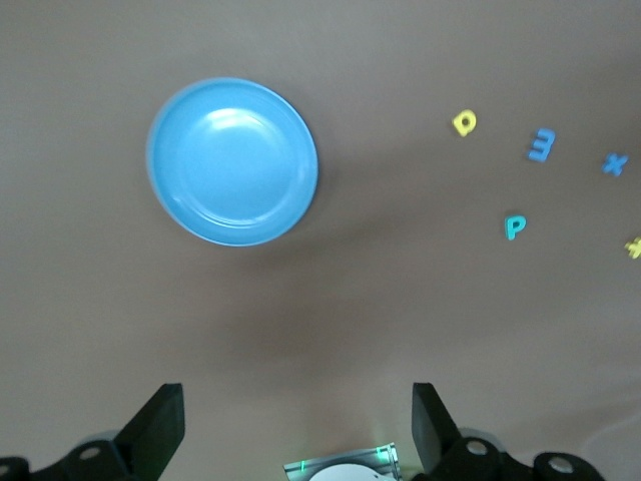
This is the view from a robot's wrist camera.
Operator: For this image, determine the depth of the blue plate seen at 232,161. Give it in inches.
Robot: It's 18.7 in away.
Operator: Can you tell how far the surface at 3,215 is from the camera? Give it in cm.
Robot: The surface at 3,215 sits about 48.9 cm away.
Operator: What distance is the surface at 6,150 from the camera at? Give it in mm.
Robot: 463 mm, roughly.
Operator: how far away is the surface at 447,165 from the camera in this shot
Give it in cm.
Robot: It's roughly 49.4 cm from the lens.
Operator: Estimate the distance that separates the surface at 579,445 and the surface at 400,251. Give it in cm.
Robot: The distance is about 50.3 cm.
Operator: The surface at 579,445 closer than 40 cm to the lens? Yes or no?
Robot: no
